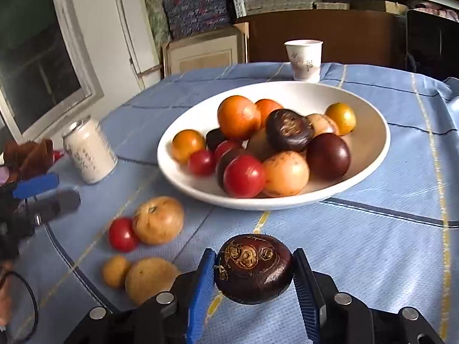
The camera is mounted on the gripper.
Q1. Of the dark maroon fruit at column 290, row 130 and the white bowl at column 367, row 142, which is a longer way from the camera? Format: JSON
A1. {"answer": "white bowl"}

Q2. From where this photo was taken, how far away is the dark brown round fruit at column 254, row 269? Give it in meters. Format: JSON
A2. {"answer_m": 0.107}

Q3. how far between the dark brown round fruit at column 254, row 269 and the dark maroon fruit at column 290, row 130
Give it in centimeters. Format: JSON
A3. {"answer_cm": 12.1}

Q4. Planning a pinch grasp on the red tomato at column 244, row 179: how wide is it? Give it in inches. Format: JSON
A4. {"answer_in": 1.1}

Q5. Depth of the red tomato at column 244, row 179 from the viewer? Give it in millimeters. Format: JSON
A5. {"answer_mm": 154}

